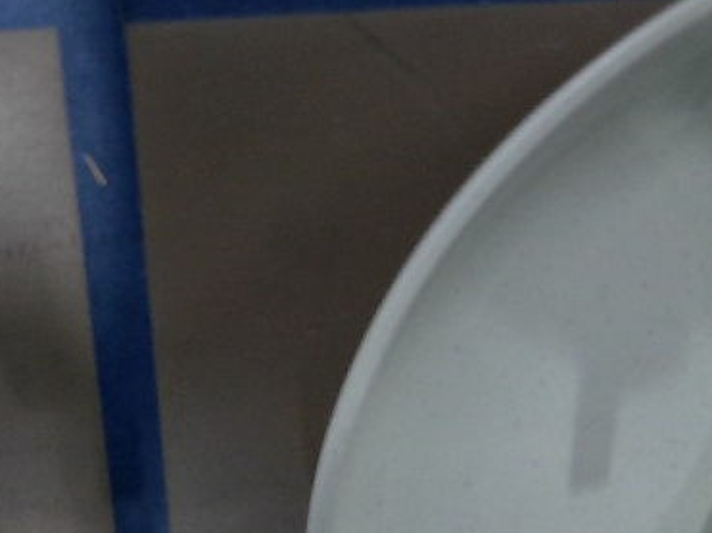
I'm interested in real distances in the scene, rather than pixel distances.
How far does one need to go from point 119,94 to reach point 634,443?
0.126 m

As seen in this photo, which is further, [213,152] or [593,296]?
[593,296]

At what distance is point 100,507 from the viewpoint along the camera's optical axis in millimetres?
176

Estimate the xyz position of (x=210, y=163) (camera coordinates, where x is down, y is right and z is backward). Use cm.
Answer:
(-1.8, -2.6, -15.7)

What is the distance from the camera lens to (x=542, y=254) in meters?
0.171

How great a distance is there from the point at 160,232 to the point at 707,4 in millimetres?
100

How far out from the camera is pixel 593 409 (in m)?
0.187

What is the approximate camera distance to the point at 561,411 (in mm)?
185

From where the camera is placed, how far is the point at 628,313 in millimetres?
180

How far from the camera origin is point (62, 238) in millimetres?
155

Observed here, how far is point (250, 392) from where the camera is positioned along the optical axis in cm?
17.4

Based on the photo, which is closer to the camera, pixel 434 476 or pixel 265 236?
pixel 265 236

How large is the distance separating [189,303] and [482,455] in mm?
68

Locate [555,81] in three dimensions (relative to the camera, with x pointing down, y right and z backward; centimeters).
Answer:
(-3.3, 3.6, -16.6)

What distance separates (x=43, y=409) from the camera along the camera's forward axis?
16.6cm

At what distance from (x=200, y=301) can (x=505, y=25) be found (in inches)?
2.89

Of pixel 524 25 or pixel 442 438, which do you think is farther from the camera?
pixel 442 438

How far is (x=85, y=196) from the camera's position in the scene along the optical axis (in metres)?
0.154

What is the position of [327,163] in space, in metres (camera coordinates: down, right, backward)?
(-0.018, -0.005, -0.162)

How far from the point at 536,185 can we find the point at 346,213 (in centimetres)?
3.4

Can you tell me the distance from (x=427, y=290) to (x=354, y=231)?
1.8 centimetres
